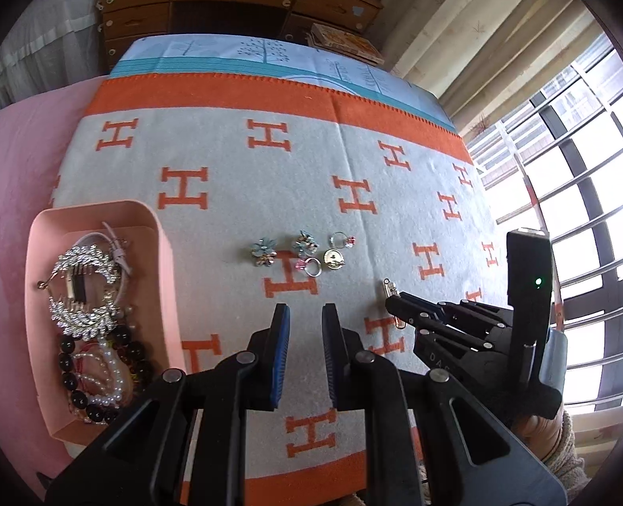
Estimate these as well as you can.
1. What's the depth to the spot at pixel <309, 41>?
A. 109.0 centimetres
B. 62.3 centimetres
B. 62.3 centimetres
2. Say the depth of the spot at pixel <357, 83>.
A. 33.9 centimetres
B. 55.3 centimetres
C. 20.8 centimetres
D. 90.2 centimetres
A. 33.9 centimetres
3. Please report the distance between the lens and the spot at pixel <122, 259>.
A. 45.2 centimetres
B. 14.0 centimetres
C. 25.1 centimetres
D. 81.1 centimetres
B. 14.0 centimetres
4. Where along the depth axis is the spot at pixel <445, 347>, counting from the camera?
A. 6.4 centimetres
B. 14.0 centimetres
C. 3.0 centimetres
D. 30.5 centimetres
B. 14.0 centimetres
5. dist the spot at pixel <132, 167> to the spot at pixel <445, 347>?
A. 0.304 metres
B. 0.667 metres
A. 0.304 metres
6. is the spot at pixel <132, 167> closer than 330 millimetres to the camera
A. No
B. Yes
B. Yes
